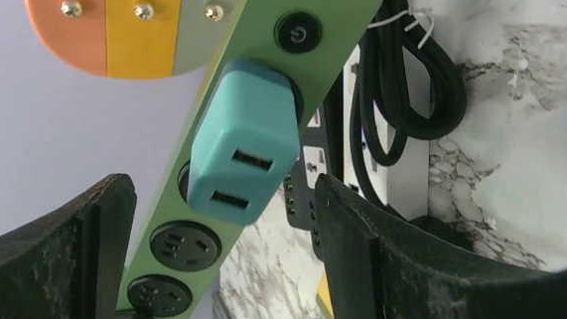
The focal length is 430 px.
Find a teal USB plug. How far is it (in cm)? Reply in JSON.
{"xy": [245, 145], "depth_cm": 12.8}
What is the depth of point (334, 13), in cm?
14.2
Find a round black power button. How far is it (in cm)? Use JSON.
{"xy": [298, 26], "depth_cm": 14.4}
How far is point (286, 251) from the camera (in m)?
0.490
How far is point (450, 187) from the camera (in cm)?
25.3
